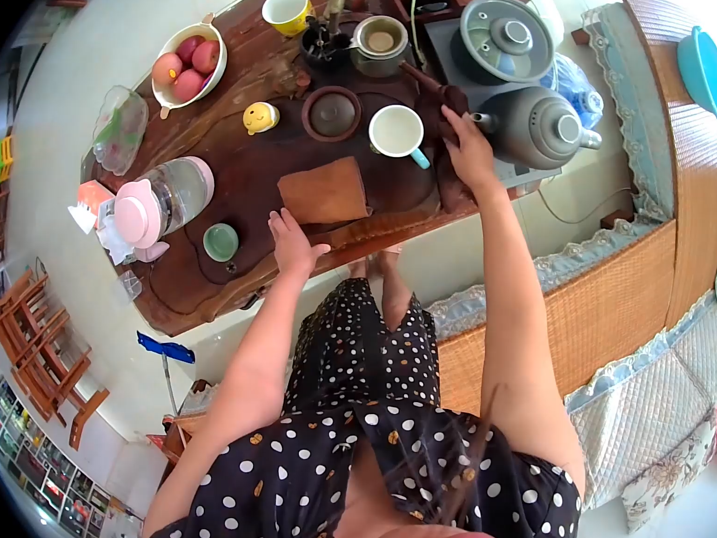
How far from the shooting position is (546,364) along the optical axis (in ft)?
0.779

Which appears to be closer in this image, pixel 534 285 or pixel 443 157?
pixel 534 285

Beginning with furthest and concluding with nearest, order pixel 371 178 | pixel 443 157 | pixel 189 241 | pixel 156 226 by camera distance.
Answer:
pixel 371 178, pixel 189 241, pixel 443 157, pixel 156 226

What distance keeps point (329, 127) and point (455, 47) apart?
296 mm

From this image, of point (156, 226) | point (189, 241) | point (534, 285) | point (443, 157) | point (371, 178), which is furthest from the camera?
point (371, 178)

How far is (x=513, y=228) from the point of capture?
1.118 feet

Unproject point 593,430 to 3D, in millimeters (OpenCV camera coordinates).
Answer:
(927, 660, 710)

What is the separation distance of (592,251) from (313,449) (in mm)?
1078

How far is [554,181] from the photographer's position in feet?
2.914

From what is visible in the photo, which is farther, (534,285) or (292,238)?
(292,238)

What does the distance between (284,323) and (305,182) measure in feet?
0.871

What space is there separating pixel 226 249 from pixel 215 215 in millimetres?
93

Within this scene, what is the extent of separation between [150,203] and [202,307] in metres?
0.379

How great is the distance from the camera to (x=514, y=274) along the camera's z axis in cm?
30.8

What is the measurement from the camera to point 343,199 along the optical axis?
0.510 m

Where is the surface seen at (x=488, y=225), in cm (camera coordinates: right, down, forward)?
(18.0, -6.1, 36.5)

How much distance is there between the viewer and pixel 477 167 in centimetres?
37.8

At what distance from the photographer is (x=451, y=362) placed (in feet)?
2.602

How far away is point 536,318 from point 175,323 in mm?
871

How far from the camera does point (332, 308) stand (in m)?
0.746

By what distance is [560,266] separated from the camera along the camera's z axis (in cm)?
83.3

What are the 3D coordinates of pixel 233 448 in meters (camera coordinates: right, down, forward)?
(-0.111, 0.152, 0.192)

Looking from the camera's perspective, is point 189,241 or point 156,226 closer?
point 156,226
